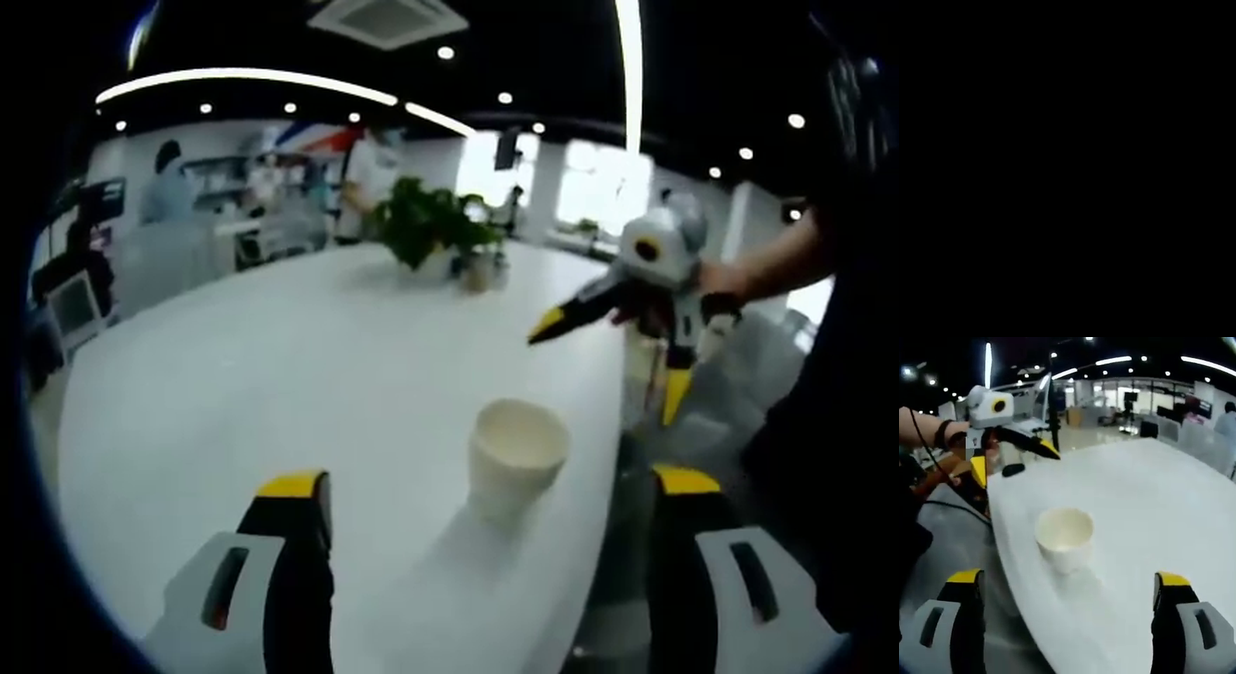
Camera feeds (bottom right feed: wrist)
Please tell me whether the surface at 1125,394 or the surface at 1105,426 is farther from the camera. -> surface at 1105,426
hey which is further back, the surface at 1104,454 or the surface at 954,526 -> surface at 1104,454
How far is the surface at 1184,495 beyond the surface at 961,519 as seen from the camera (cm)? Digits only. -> 13.5
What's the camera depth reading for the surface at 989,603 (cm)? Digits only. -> 18.9
